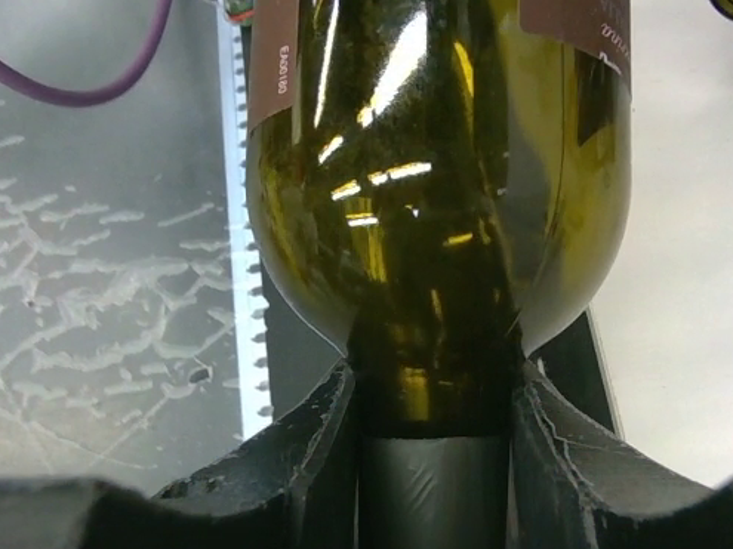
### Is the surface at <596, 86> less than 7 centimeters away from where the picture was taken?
no

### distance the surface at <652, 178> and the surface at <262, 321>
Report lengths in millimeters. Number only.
180

